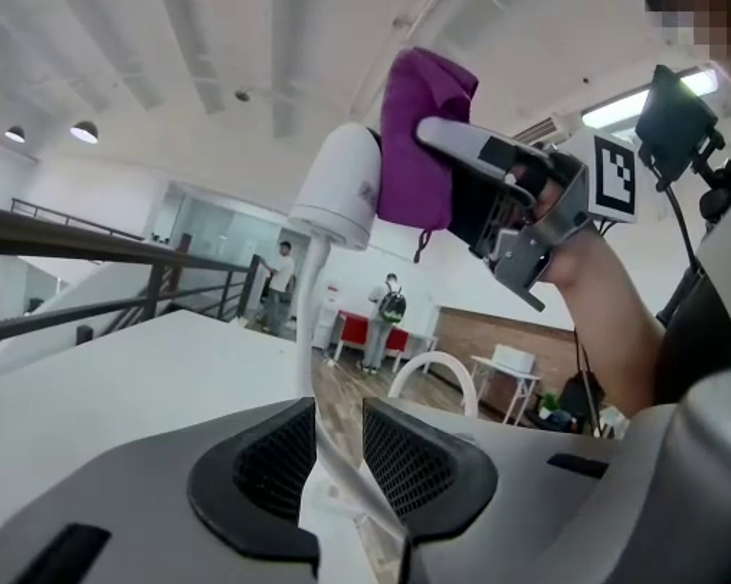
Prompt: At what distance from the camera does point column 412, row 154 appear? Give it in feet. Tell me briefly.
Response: Point column 412, row 154 sits 0.5 feet from the camera.

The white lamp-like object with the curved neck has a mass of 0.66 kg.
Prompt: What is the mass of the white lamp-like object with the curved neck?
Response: Its mass is 0.66 kg.

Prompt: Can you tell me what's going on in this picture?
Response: A person's arm with a gripper device holds a purple fabric item beside a white lamp-like object over a white table, with two people standing in the background of a bright indoor space.

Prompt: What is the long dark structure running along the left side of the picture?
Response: A railing

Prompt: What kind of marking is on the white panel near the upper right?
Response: A black-and-white square marker

